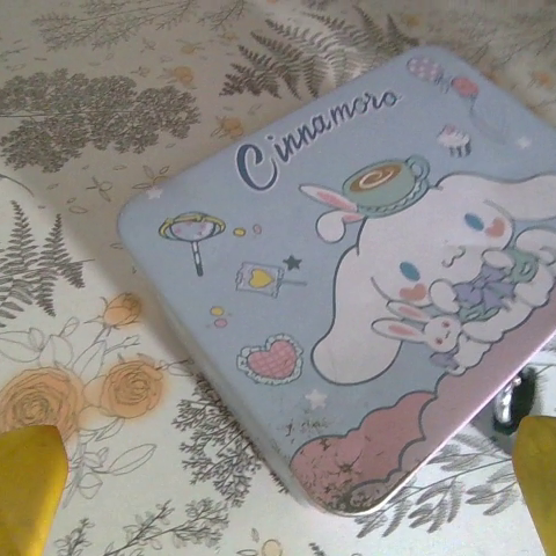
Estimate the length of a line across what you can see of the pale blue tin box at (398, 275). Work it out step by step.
Real span ~ 12.6 cm
Edge pixels: (259, 131), (504, 384)
Span in pixels = sqrt((504 - 259)**2 + (384 - 131)**2) = 352 px
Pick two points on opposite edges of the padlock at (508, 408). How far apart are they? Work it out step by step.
Real span ~ 2.9 cm
Edge pixels: (493, 429), (536, 373)
Span in pixels = sqrt((536 - 493)**2 + (429 - 373)**2) = 71 px
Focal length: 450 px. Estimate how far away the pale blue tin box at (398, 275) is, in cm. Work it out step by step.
Depth = focal length * real span / span in pixels = 450 * 12.6 / 352 = 16.1 cm
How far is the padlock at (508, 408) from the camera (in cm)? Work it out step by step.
Depth = focal length * real span / span in pixels = 450 * 2.9 / 71 = 18.4 cm
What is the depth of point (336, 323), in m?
0.144
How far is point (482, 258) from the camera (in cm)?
15.9
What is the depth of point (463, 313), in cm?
14.9
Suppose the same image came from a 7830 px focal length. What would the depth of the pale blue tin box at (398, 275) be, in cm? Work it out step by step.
Depth = focal length * real span / span in pixels = 7830 * 12.6 / 352 = 280.3 cm
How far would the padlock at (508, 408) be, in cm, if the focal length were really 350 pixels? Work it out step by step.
Depth = focal length * real span / span in pixels = 350 * 2.9 / 71 = 14.3 cm
